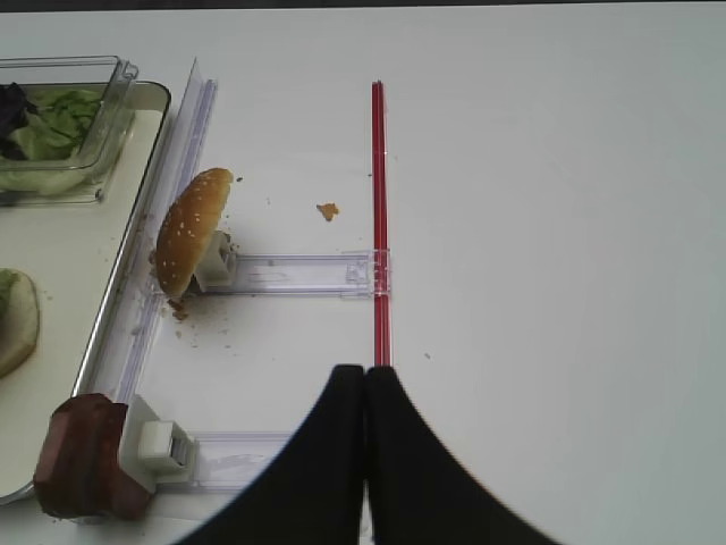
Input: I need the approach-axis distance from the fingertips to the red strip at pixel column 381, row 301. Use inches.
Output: 10.1 in in the pointing direction.
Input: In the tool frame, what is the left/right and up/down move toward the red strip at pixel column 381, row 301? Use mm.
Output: The alignment correction needed for the red strip at pixel column 381, row 301 in gripper coordinates is 13 mm to the right and 102 mm down.
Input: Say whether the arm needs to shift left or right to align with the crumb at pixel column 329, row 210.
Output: For the crumb at pixel column 329, row 210, it's left.
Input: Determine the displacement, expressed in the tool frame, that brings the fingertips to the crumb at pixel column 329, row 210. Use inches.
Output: Measured from the fingertips in the gripper's frame, the crumb at pixel column 329, row 210 lies 1.1 in to the left, 2.2 in down and 13.0 in forward.
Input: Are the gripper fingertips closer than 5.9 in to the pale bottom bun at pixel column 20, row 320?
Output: Nope.
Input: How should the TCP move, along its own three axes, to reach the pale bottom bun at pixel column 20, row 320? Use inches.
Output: You'd move 9.0 in to the left, 4.1 in down and 9.2 in forward.
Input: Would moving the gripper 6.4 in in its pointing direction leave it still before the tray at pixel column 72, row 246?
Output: Yep.
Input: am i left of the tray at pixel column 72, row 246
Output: Nope.
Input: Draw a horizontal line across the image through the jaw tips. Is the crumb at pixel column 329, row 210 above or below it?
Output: In the image, the crumb at pixel column 329, row 210 is above the jaw tips.
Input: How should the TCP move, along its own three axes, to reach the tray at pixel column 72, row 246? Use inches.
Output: In the gripper frame, the offset from the fingertips to the tray at pixel column 72, row 246 is 8.8 in to the left, 3.0 in down and 11.9 in forward.
